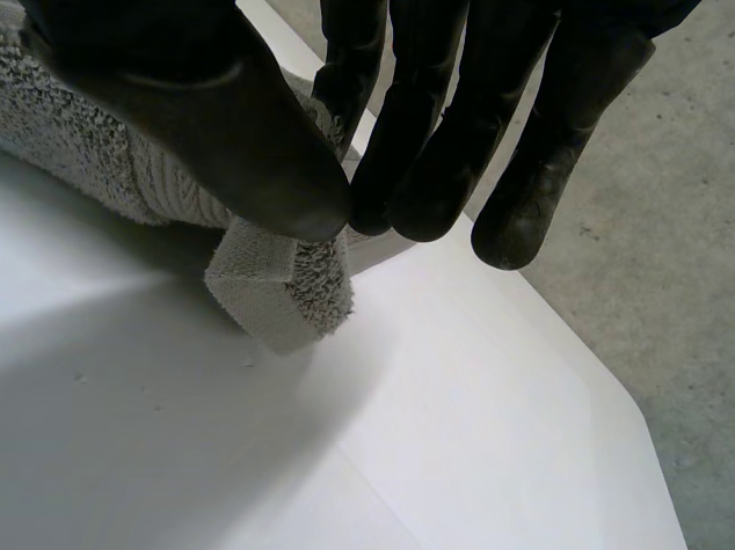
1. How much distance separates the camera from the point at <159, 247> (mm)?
The depth is 194 millimetres.
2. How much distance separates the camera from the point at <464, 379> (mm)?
The depth is 309 millimetres.
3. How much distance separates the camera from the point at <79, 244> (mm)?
The depth is 166 millimetres.
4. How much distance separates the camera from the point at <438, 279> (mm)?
The depth is 407 millimetres.
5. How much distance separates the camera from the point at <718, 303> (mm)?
The depth is 590 millimetres.
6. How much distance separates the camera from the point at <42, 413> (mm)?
The depth is 121 millimetres.
